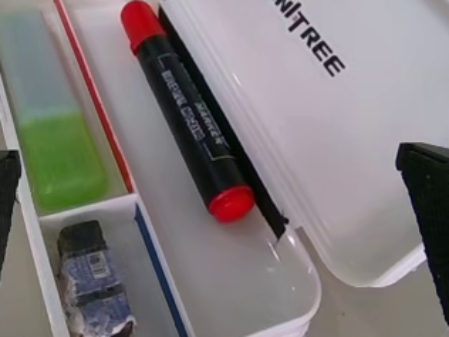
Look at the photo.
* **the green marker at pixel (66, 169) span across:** 3 cm.
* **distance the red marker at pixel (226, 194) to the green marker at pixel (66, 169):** 6 cm.
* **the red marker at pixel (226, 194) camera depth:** 21 cm.
